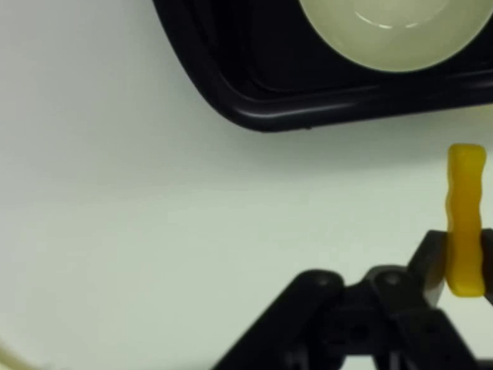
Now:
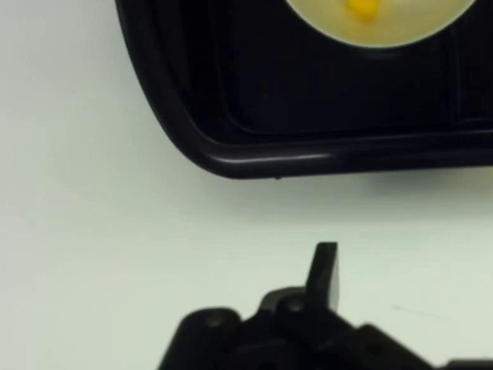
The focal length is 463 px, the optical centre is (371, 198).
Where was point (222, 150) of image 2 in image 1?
[255, 106]
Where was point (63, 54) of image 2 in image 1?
[89, 30]
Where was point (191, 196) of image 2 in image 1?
[222, 156]
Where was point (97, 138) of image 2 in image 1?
[128, 107]
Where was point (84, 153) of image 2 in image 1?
[117, 123]
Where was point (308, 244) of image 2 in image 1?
[333, 190]
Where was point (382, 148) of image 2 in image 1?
[400, 93]
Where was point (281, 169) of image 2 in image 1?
[310, 120]
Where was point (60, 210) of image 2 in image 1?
[97, 179]
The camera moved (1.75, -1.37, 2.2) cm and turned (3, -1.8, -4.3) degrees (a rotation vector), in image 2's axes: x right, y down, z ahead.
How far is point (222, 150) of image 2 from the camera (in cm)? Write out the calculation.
In image 1: (255, 106)
Lens distortion: small
Corrected for the turn = (255, 106) rotated by (-3, 1.8, 4.3) degrees = (278, 124)
Parallax in x = 278 - 222 = 56 px
Pixels from centre = 278 - 371 = -93 px
Depth = (focal length · move right - pixels from centre · move ahead) / parallax = (463 · 1.75 - (-93) · 2.2) / 56 = (810.25 - (-204.6)) / 56 = 1014.85 / 56 = 18.1 cm
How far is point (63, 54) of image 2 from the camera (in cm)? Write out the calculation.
In image 1: (89, 30)
Lens distortion: small
Corrected for the turn = (89, 30) rotated by (-3, 1.8, 4.3) degrees = (125, 40)
Parallax in x = 125 - 63 = 62 px
Pixels from centre = 125 - 371 = -246 px
Depth = (focal length · move right - pixels from centre · move ahead) / parallax = (463 · 1.75 - (-246) · 2.2) / 62 = (810.25 - (-541.2)) / 62 = 1351.45 / 62 = 21.8 cm
